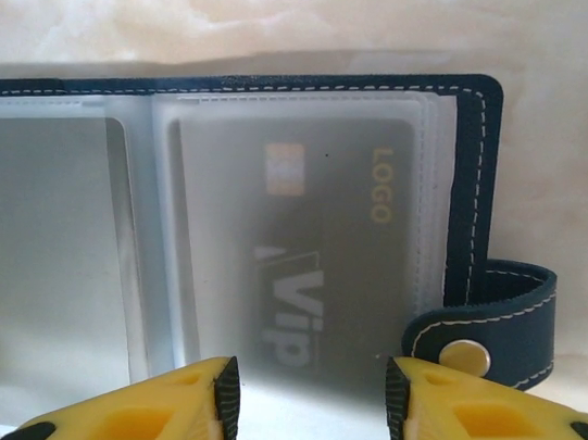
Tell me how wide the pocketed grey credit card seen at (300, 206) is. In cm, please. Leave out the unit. 5.2
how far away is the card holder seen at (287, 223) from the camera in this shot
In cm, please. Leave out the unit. 9.9
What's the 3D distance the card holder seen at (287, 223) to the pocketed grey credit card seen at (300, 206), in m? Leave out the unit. 0.005
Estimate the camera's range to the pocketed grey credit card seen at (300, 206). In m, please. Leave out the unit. 0.098
